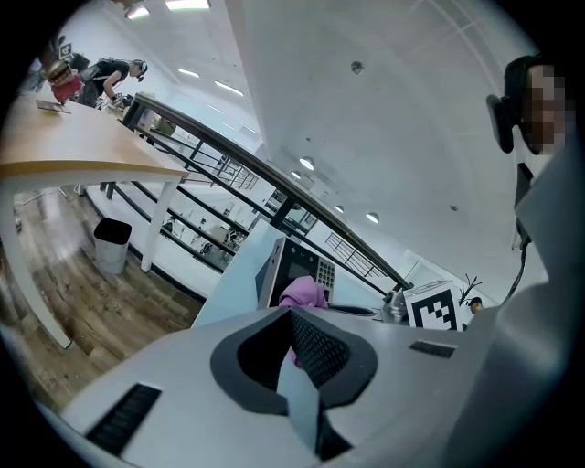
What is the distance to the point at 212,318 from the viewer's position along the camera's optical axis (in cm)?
14.7

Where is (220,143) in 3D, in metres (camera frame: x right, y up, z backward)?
(-0.420, 0.529, -0.650)

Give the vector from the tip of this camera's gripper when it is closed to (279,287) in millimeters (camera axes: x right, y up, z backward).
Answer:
(-31, -29, -94)

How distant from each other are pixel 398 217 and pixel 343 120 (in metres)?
3.54

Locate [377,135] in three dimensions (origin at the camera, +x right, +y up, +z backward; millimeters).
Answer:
(1954, 2307, -2489)

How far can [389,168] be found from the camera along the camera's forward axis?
300.2 cm

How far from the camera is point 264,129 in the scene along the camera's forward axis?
10.538ft

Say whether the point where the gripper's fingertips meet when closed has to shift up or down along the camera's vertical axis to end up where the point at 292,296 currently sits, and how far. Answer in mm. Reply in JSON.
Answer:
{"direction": "down", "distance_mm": 33}

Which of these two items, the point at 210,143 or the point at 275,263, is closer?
the point at 275,263

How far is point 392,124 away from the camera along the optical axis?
201.7cm

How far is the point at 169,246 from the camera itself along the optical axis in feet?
2.92

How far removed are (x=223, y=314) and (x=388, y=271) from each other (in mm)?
1301

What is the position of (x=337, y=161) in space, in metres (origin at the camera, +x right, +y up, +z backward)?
(1.476, 2.475, -4.188)

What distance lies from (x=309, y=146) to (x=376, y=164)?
2.36 metres

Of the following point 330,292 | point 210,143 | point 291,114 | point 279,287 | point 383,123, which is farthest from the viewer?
point 291,114

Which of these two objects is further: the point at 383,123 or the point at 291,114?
the point at 291,114

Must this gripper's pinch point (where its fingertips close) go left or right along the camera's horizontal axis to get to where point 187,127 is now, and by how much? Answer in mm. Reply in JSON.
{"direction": "left", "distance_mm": 670}

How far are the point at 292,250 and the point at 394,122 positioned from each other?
353.8cm

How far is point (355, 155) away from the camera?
348.7 centimetres

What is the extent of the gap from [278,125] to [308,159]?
1344 millimetres

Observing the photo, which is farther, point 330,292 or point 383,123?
point 383,123

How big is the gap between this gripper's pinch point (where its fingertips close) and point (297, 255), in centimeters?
13.2

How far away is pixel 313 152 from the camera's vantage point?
14.816 feet

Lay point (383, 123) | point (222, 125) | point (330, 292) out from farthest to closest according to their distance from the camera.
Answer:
point (222, 125)
point (383, 123)
point (330, 292)

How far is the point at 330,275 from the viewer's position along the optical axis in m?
0.27

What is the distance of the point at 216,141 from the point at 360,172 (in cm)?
440.0

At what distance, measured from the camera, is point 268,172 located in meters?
0.72
